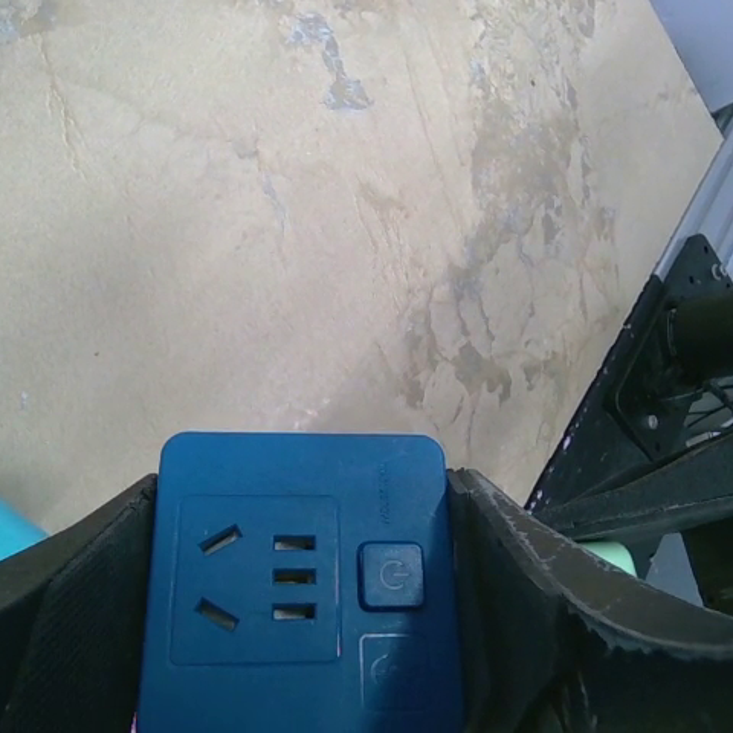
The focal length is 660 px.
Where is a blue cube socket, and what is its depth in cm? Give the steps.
Location: (303, 619)
Endpoints: (150, 583), (452, 583)
Span in the image = 452 − 150 = 302 px
Actual span ≈ 5.3 cm
Depth = focal length × actual span / span in the image = 660 × 5.3 / 302 = 11.6 cm
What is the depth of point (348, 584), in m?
0.116
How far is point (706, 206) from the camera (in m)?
0.565
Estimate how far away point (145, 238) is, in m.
0.287
